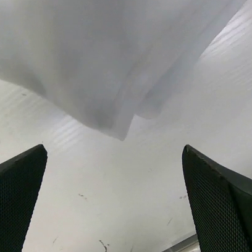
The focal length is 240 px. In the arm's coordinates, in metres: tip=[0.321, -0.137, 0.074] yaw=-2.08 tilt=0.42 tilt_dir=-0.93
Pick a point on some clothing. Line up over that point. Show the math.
Clothing: at (98, 44)
Spot straight below the gripper: (102, 105)
Error right in the picture ≈ -0.002 m
Error up in the picture ≈ 0.051 m
Picture right, in the arm's axes = (cos(yaw), sin(yaw)) = (cos(-2.08), sin(-2.08)) = (-0.487, -0.873)
Picture up, in the arm's axes = (-sin(yaw), cos(yaw)) = (0.873, -0.487)
Move = error right · picture right + error up · picture up = -0.002 · (-0.487, -0.873) + 0.051 · (0.873, -0.487) = (0.045, -0.023) m
Target = tip + move = (0.321, -0.137) + (0.045, -0.023) = (0.366, -0.160) m
Length of the move = √(0.045² + (-0.023)²) = 0.051 m
Lined up before the move (within 0.02 m)? 0.051 ≥ 0.02, so no
